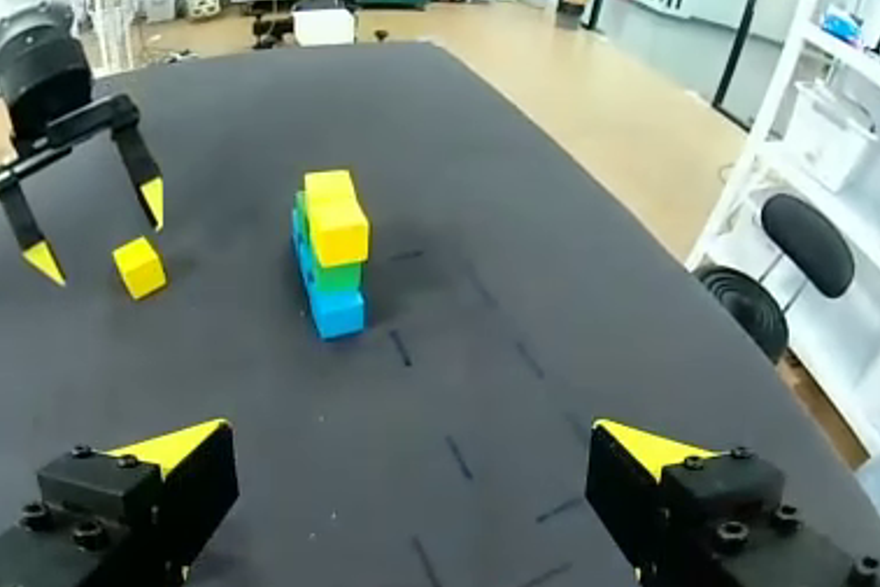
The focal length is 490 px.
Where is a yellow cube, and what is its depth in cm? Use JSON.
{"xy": [338, 224], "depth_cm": 29.0}
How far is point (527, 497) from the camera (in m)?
0.264
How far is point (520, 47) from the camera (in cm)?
337.1
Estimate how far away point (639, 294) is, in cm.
40.7
